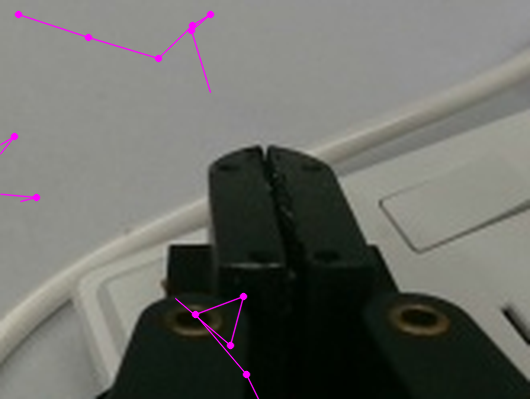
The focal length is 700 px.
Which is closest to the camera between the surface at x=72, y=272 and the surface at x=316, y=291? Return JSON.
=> {"estimate": "surface at x=316, y=291"}
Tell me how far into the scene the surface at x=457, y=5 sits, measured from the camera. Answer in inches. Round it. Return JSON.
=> {"estimate_in": 9}
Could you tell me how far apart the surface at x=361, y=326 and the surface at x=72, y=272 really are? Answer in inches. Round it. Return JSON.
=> {"estimate_in": 4}
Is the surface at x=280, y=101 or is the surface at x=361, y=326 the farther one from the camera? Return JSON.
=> {"estimate": "surface at x=280, y=101"}
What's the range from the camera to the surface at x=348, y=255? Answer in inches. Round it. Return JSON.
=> {"estimate_in": 3}
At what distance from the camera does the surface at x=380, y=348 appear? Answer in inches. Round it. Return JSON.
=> {"estimate_in": 3}
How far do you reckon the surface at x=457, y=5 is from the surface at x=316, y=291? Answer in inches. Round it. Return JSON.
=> {"estimate_in": 7}
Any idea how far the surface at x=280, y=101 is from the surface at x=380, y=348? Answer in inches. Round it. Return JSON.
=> {"estimate_in": 5}
